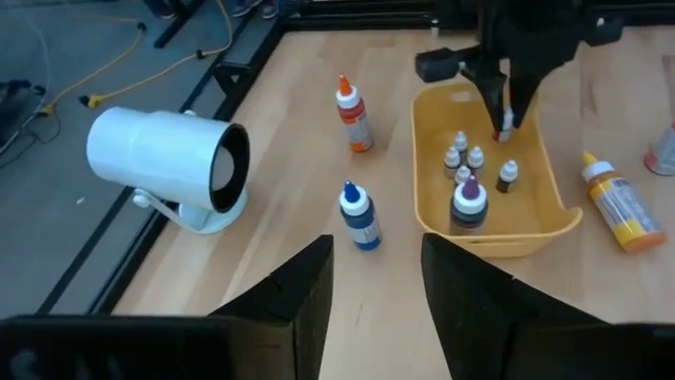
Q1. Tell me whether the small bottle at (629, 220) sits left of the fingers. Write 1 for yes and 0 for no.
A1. 0

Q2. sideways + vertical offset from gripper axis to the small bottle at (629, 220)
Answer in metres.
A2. Move 0.269 m right and 0.081 m down.

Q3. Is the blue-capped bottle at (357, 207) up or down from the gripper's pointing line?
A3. You'd move down.

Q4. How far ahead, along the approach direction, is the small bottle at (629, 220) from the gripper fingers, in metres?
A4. Roughly 0.204 m ahead of the tips.

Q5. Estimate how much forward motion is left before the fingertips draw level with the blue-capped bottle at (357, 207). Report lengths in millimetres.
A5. I'd say 210 mm.

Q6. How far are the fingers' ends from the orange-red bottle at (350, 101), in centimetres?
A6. approx 33.6 cm

